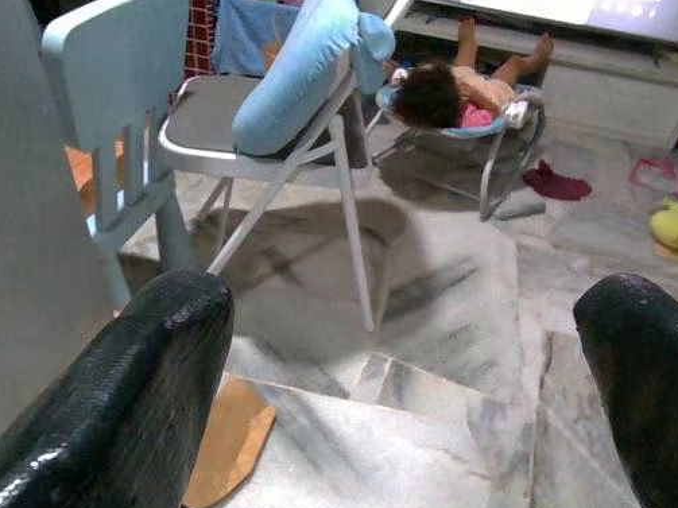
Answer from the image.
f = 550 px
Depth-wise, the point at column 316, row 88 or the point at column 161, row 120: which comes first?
The point at column 316, row 88

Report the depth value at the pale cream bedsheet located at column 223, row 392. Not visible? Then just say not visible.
not visible

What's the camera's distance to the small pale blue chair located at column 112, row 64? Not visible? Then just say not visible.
790 millimetres

